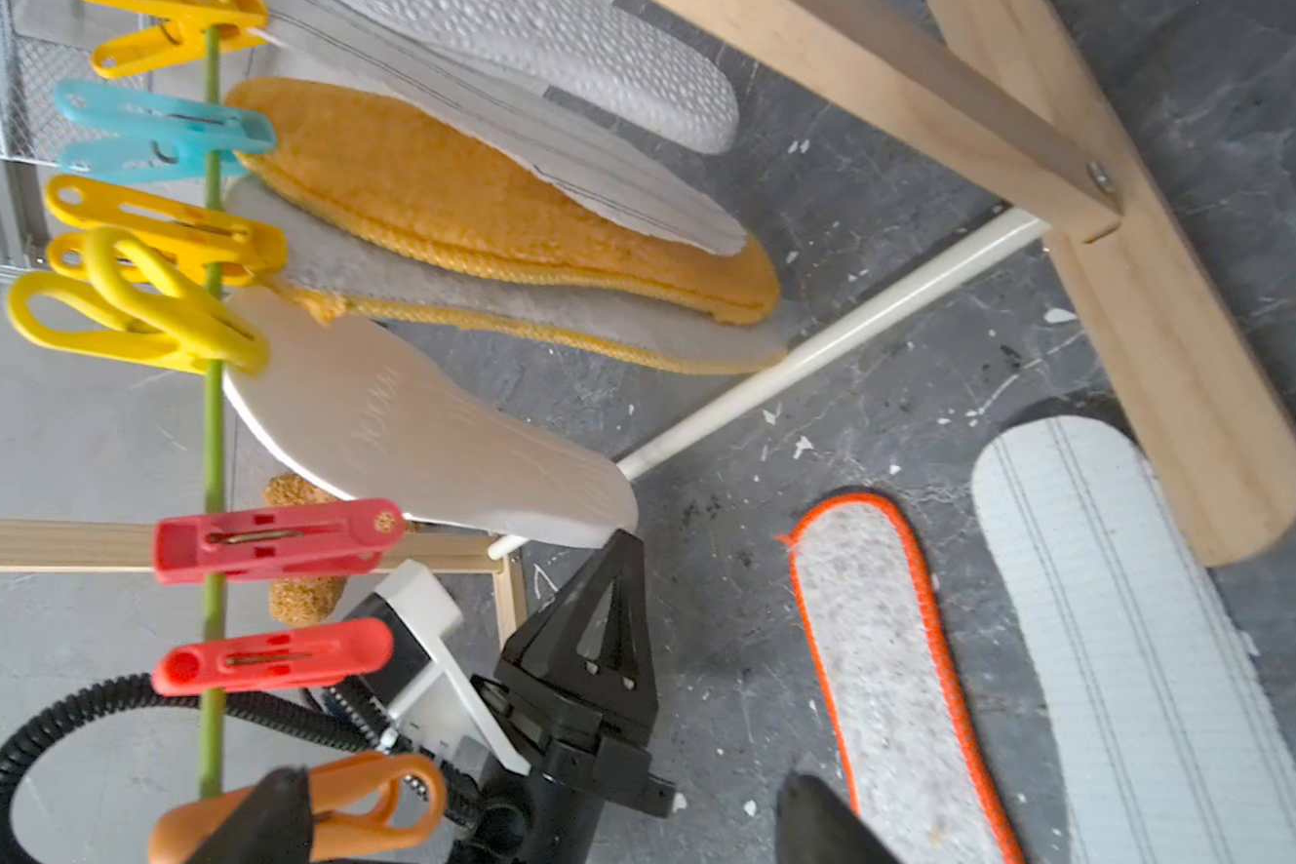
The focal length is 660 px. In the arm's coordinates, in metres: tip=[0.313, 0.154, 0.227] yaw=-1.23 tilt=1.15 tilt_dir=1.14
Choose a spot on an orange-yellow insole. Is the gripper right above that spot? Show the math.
Orange-yellow insole: pixel (511, 207)
Spot straight below the gripper: (1141, 696)
Error right in the image ≈ -0.104 m
Error up in the image ≈ 0.156 m
Image right, in the arm's axes = (cos(yaw), sin(yaw)) = (cos(-1.23), sin(-1.23)) = (0.334, -0.942)
Image up, in the arm's axes = (-sin(yaw), cos(yaw)) = (0.942, 0.334)
Move = error right · image right + error up · image up = -0.104 · (0.334, -0.942) + 0.156 · (0.942, 0.334) = (0.112, 0.150) m
New position = tip + move = (0.313, 0.154) + (0.112, 0.150) = (0.425, 0.304) m
Length of the move = √(0.112² + 0.150²) = 0.187 m
Lined up (within 0.02 m)? 0.187 ≥ 0.02, so no
